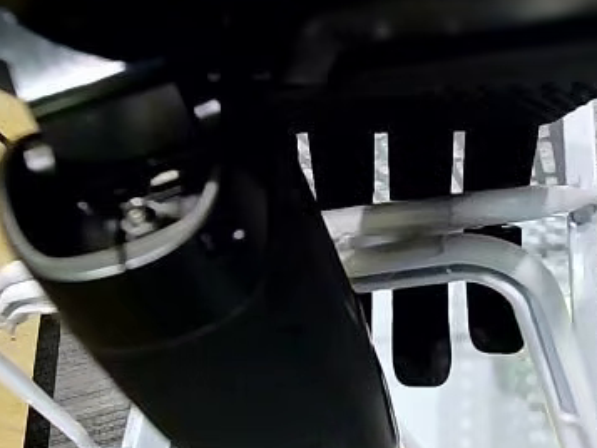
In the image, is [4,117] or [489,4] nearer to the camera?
[489,4]

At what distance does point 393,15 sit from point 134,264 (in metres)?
0.036

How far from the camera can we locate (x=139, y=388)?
7.0 cm

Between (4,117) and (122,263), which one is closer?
(122,263)

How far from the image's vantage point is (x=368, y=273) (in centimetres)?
10.3

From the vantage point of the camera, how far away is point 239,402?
0.072m

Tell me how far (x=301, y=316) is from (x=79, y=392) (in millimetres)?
778

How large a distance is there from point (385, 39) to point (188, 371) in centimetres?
4.6

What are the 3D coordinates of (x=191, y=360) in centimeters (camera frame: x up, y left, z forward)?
(-1.7, 1.3, 6.5)

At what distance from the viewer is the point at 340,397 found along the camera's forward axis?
0.256 ft

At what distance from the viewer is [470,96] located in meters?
0.062

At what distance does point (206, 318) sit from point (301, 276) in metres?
0.013

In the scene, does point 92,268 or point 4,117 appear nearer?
point 92,268

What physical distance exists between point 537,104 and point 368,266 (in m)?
0.048

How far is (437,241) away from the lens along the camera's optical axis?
0.103 m

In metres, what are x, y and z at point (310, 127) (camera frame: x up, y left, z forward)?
(0.014, -0.002, 0.077)

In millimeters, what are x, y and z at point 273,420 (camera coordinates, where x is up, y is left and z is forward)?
(-30, 4, 76)

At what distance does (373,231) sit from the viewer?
10.4 centimetres

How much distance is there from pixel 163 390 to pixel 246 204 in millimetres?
29

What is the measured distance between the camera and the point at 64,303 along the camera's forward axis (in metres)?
0.063

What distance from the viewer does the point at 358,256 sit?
0.104m
